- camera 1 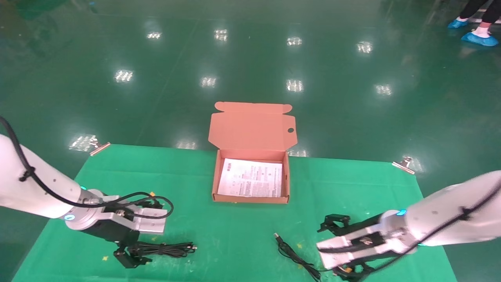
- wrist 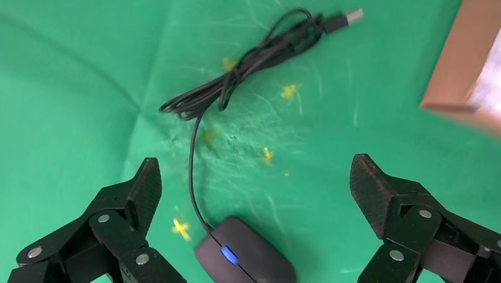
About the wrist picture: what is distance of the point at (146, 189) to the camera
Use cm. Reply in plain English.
The depth at the point at (146, 189) is 12.3 cm.
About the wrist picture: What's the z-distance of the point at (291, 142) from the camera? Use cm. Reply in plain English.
In camera coordinates, the point at (291, 142) has a depth of 26.9 cm.
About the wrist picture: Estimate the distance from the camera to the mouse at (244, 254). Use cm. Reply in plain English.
The depth at the mouse at (244, 254) is 27.1 cm.
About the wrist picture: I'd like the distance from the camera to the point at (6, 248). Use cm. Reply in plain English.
The range from the camera to the point at (6, 248) is 21.9 cm.
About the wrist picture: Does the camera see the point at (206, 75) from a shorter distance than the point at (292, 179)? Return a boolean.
True
